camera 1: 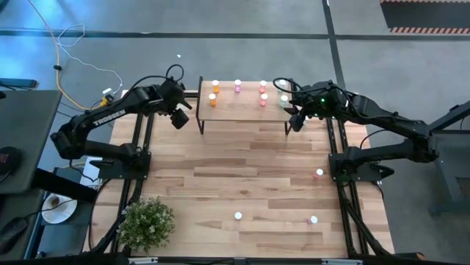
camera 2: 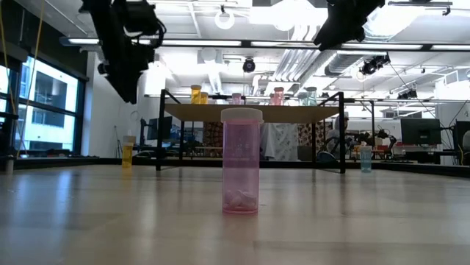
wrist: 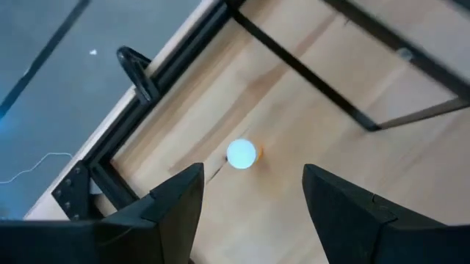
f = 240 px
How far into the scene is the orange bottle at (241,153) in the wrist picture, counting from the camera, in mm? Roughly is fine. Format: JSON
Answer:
{"estimate_mm": 206}
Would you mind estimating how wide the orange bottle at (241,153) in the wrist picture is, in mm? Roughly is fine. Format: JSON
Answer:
{"estimate_mm": 27}
